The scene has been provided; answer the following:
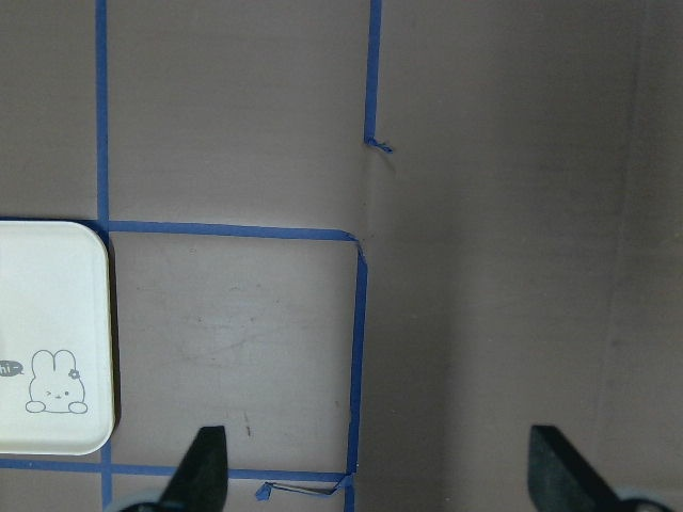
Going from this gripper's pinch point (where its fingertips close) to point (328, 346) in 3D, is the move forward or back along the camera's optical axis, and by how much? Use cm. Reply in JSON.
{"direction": "forward", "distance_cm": 31.2}

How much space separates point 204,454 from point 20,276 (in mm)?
428

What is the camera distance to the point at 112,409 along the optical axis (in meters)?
0.47

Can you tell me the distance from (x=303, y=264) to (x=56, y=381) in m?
0.26

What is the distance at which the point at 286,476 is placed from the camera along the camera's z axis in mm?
488

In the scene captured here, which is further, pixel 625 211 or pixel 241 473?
pixel 241 473

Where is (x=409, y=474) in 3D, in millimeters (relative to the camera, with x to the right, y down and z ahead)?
(64, 214, 489)

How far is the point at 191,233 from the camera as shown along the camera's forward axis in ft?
1.50

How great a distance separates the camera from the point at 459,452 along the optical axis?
48.7 cm

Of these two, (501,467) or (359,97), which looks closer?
(359,97)

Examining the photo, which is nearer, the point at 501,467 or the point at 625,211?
the point at 625,211

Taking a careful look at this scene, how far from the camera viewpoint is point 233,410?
0.48m

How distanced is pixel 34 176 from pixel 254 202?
7.93 inches

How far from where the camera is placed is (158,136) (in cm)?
44.7

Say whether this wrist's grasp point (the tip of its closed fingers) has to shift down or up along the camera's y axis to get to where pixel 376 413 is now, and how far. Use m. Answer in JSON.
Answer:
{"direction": "down", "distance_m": 0.094}

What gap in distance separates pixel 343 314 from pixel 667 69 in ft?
1.21

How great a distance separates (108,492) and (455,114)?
49.4 centimetres

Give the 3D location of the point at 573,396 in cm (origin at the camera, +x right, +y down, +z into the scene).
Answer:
(22.3, 13.4, 48.0)

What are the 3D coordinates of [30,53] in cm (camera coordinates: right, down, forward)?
(-27.8, -18.2, 43.7)

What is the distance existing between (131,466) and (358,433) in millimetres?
225

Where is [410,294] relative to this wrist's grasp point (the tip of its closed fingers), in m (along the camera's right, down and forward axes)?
(0.050, -0.023, 0.306)

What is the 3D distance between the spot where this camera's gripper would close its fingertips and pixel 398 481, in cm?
37.1

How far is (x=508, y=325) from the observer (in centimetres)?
47.1

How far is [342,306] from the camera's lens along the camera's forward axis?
0.47 meters

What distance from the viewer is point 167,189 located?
45.3 centimetres
